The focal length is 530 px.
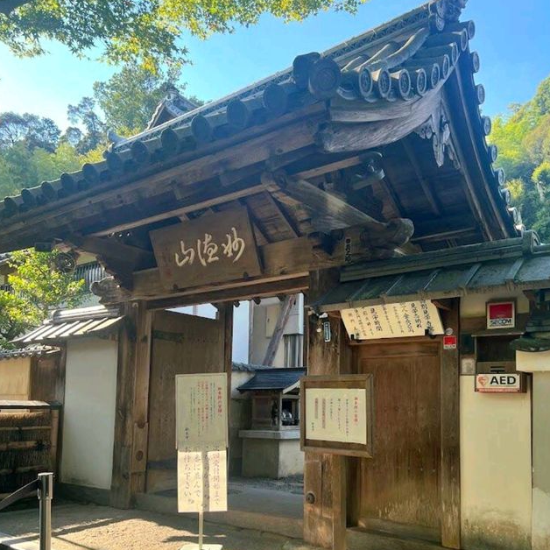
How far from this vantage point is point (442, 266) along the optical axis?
503cm

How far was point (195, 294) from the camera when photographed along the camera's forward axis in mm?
7583

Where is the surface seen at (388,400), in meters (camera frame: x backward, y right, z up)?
(-5.61, 1.19, -1.32)

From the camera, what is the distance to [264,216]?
6.63m

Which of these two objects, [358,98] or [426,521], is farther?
[426,521]

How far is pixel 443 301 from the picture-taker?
507 centimetres

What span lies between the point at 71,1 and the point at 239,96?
11.7 feet

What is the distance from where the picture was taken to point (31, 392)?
10124 millimetres

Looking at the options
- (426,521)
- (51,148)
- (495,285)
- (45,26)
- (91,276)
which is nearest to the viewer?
(495,285)

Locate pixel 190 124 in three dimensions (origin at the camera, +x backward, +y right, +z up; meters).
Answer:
(-4.40, -0.70, 1.24)

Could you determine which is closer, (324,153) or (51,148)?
(324,153)

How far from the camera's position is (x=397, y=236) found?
5.46 meters

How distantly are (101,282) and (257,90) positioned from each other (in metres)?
3.98

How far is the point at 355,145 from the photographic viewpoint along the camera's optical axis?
437 cm

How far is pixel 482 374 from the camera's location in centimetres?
485

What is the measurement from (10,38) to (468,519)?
10937 millimetres

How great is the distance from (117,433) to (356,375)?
4780 millimetres

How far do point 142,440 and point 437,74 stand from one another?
20.3ft

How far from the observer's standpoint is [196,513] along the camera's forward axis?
7.17 metres

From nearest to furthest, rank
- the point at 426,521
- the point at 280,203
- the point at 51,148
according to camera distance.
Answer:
the point at 426,521, the point at 280,203, the point at 51,148

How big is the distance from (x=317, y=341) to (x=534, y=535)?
8.77 ft

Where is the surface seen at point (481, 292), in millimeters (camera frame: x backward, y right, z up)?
(-4407, 1704, -141)

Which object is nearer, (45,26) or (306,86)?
(306,86)
